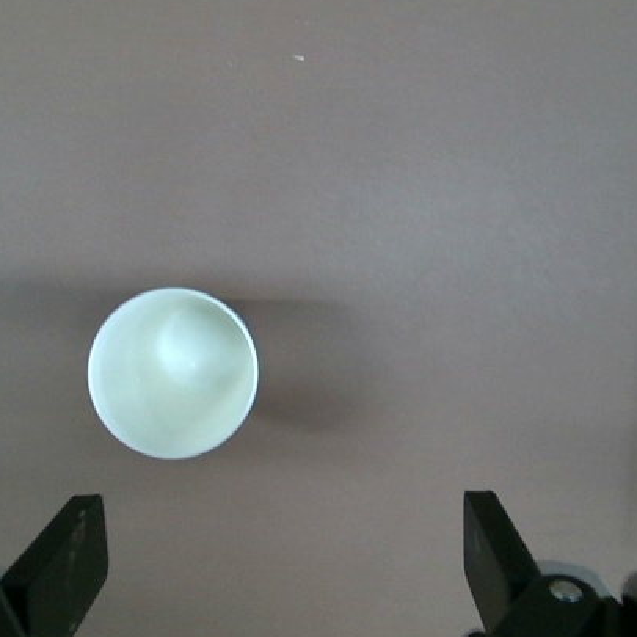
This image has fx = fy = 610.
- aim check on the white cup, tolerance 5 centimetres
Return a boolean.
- false
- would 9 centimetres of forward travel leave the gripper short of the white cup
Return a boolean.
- true
